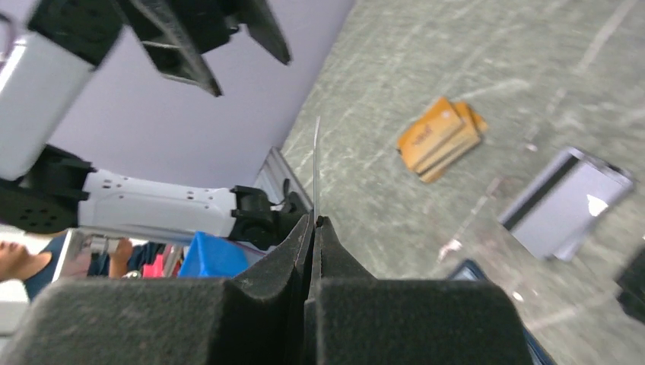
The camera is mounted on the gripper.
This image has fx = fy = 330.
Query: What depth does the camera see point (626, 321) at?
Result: 23.6 cm
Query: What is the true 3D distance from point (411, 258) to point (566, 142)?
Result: 20.3 cm
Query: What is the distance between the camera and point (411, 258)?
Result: 40.3 cm
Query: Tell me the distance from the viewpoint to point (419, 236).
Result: 40.4 cm
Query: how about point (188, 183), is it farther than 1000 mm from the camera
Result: no
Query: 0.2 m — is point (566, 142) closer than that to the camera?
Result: no
